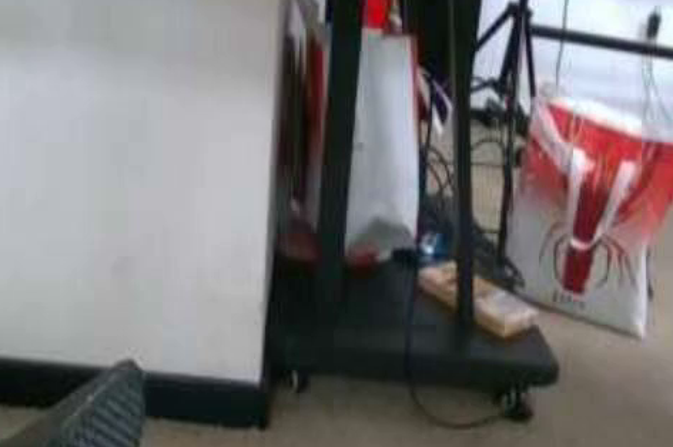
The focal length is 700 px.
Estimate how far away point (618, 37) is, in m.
2.664
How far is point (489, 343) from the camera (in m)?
1.019
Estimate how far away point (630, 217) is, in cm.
126.8
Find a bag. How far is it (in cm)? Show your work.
Pixel: (603, 174)
Opposite edges: (517, 192), (659, 228)
Size in the image = √((659 - 517)² + (228 - 192)²) = 146 px
Real size ≈ 26.3 cm
Distance = focal length × real size / size in the image = 700 × 26.3 / 146 = 126.1 cm
